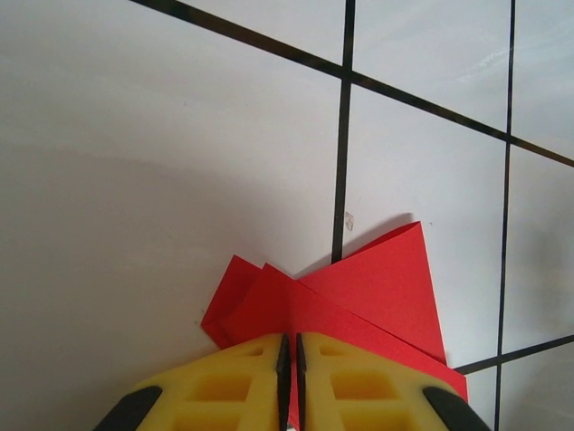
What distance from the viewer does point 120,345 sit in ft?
0.24

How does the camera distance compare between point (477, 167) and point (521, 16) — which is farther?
point (521, 16)

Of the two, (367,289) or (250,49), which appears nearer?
(250,49)

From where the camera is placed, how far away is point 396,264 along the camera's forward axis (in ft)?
0.39

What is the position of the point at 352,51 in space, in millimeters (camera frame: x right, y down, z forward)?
(20, -50, 110)

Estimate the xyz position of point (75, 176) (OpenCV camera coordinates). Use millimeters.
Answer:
(-41, -8, 69)

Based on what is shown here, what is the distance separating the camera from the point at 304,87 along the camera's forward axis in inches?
3.92

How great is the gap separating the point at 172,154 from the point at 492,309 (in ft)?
0.48

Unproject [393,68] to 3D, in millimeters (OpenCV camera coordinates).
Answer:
(36, -49, 120)

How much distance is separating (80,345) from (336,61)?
0.319ft

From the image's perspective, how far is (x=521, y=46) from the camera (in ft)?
0.56

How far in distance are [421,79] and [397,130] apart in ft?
0.08

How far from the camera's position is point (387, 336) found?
11.7 cm

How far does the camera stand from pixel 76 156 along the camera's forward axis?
0.07 meters

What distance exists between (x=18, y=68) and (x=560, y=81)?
24.2 cm

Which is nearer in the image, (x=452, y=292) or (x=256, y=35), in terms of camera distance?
(x=256, y=35)

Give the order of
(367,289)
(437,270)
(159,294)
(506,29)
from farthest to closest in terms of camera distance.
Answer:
(506,29) → (437,270) → (367,289) → (159,294)

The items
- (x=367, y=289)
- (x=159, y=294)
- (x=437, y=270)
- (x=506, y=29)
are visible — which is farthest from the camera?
(x=506, y=29)

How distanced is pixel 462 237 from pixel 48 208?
0.14 metres

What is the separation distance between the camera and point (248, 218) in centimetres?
9.0

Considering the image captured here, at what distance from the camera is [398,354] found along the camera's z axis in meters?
0.12

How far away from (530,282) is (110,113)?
19.4 centimetres

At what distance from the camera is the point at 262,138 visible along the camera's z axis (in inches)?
3.63
